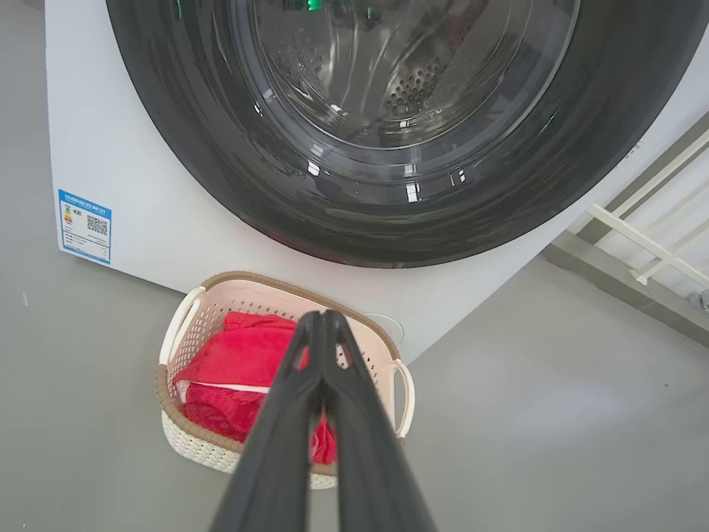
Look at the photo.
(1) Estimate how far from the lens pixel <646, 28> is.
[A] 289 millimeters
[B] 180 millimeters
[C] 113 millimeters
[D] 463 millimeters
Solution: [A] 289 millimeters
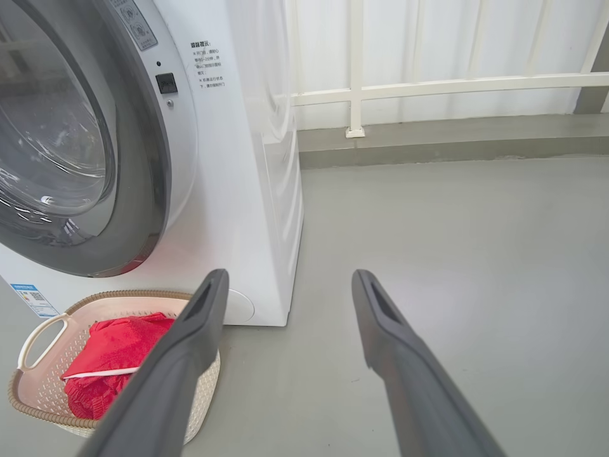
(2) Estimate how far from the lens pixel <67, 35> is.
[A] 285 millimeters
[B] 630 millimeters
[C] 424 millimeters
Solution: [A] 285 millimeters
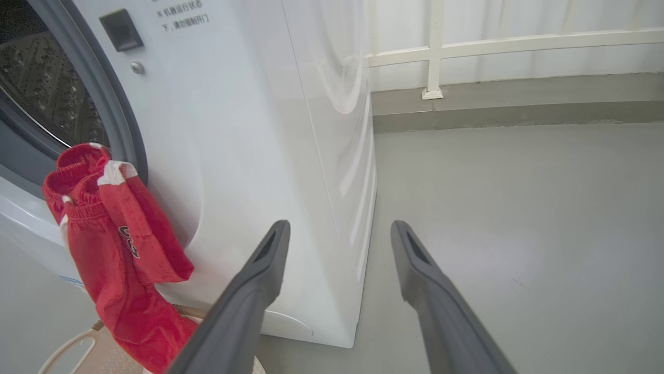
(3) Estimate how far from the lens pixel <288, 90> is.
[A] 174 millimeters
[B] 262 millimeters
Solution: [A] 174 millimeters
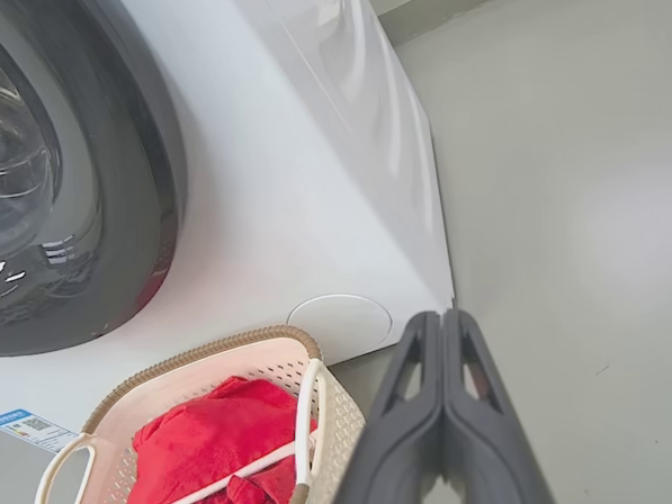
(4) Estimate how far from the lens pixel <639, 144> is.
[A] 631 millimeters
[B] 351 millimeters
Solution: [A] 631 millimeters
